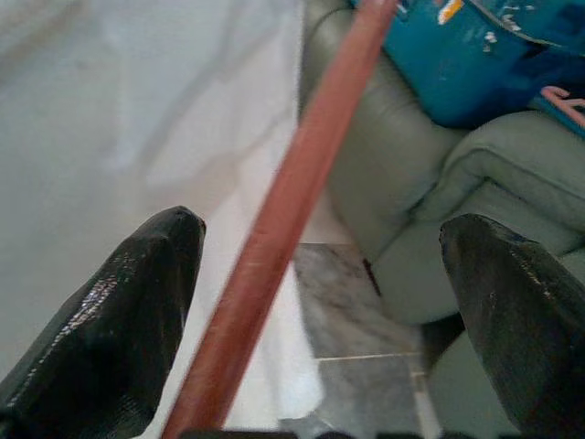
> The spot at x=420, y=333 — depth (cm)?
88.8 centimetres from the camera.
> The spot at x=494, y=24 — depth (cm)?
About 53.5 centimetres from the camera.
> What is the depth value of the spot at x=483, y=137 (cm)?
Maybe 54.9 centimetres.
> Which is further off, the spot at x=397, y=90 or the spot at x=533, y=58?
It's the spot at x=397, y=90.
